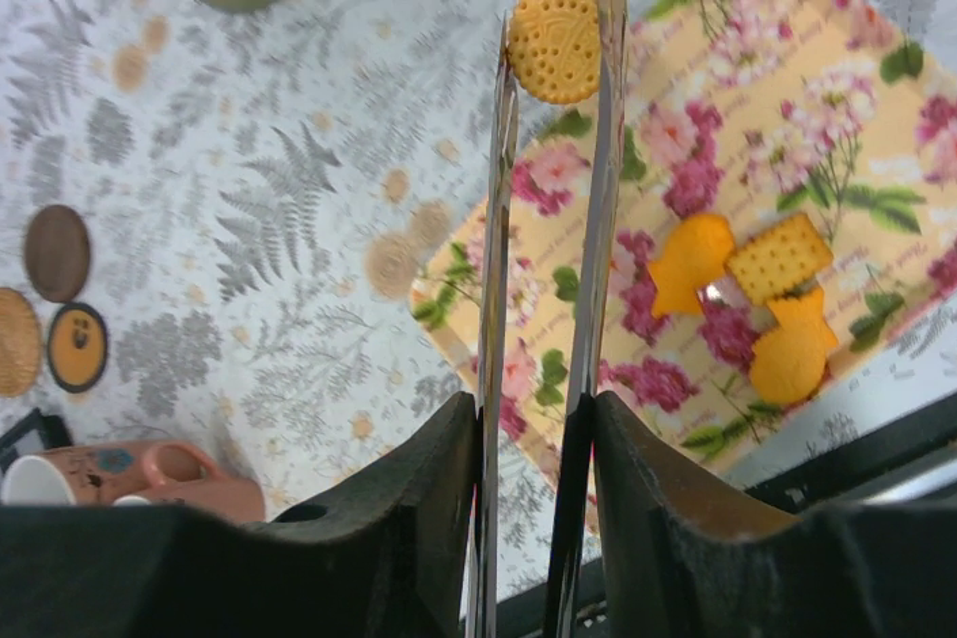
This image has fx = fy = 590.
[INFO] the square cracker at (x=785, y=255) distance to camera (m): 0.305
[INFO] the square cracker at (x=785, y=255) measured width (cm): 4.6
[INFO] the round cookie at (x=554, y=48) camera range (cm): 20.0
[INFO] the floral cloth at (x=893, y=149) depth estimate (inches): 11.5
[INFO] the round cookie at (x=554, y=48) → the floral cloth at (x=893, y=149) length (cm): 19.7
